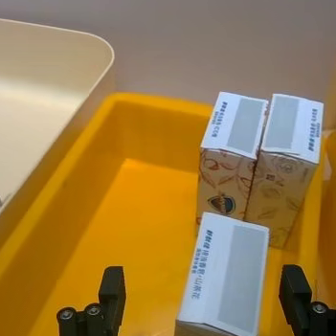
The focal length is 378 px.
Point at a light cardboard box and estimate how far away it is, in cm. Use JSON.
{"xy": [226, 278], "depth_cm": 17.3}
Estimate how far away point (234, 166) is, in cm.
23.4
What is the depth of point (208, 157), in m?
0.23
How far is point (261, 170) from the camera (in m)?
0.24
